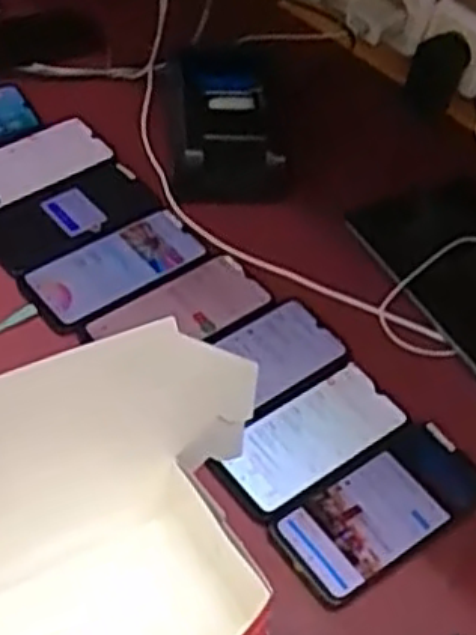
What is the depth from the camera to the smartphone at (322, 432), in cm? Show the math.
Opposite edges: (232, 490), (377, 389)
Physical size across the view ≈ 13.8 cm
Size in the image = √((377 − 232)² + (490 − 389)²) = 177 px
Focal length ≈ 920 px
Distance = focal length × physical size / size in the image = 920 × 13.8 / 177 = 71.7 cm
